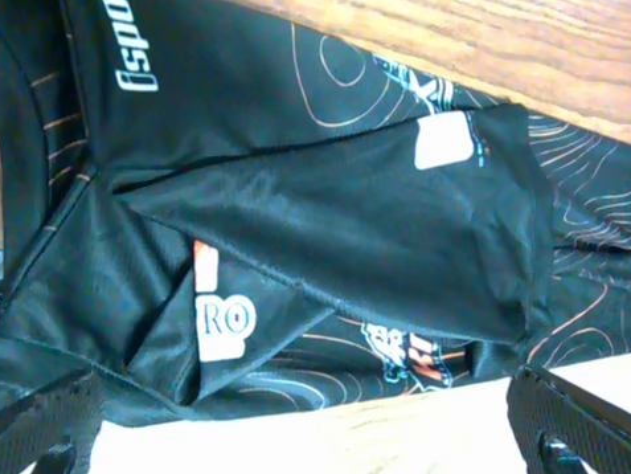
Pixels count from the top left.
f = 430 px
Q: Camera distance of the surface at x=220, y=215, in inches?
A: about 6.8 inches
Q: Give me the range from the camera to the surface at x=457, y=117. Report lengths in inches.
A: about 9.2 inches
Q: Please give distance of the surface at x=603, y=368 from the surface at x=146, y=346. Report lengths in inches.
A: about 14.9 inches
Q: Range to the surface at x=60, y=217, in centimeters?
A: about 14.7 centimeters
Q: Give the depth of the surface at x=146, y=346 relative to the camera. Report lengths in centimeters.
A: about 16.0 centimeters
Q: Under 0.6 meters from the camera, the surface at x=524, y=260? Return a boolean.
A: true
